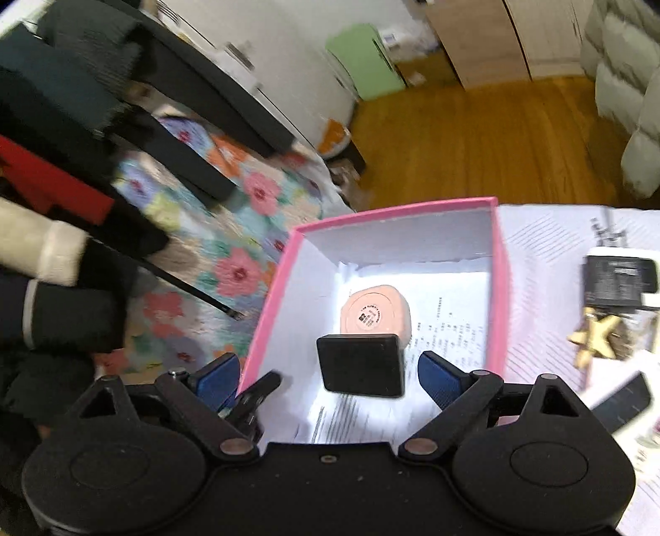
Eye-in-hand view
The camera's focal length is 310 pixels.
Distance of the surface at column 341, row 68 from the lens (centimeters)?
199.5 cm
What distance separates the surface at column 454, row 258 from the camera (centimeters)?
29.3 cm
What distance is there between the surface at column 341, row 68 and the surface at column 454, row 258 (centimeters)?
225.9 cm
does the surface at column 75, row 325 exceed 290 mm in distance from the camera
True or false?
true
